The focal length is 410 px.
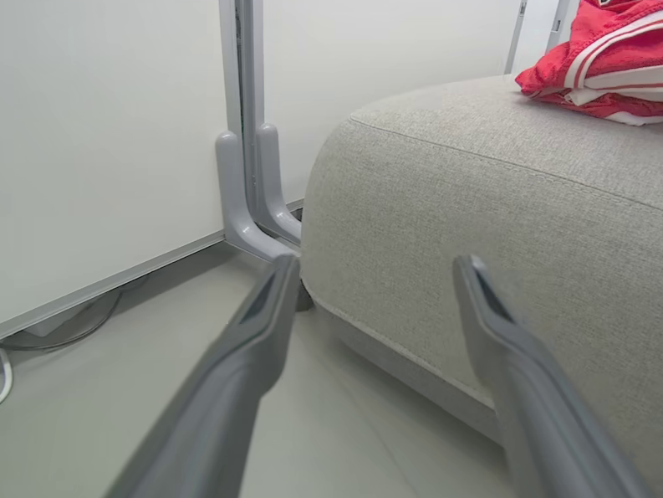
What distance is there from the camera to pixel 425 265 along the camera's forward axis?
0.358 meters

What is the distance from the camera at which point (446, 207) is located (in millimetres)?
330

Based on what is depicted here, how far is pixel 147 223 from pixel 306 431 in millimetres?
354

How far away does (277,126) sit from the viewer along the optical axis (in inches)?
28.04

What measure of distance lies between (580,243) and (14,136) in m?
0.540

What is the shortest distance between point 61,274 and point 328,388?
35.8 cm

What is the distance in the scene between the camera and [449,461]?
442 mm

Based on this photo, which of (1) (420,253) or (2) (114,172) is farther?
(2) (114,172)

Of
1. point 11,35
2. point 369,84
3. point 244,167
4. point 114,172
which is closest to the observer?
point 11,35

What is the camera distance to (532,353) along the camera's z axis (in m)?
0.067

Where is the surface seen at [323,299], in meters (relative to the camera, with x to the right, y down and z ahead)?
(-0.007, 0.059, 0.485)

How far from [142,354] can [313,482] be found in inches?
11.48

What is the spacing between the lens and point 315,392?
52.5 cm

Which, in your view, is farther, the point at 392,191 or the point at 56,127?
the point at 56,127

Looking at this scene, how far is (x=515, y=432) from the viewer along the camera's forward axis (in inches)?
2.48

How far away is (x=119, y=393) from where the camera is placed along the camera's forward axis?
0.523 metres

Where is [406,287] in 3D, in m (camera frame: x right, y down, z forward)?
(0.072, 0.037, 0.382)

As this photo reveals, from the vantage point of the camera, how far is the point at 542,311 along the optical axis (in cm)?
29.4

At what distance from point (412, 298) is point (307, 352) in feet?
0.811

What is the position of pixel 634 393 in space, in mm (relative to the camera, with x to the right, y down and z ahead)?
(216, 104, 263)

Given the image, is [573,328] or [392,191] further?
[392,191]

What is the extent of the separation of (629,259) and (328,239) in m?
0.282

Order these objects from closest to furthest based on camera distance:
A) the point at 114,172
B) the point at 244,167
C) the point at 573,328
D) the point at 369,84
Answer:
the point at 573,328 → the point at 114,172 → the point at 244,167 → the point at 369,84
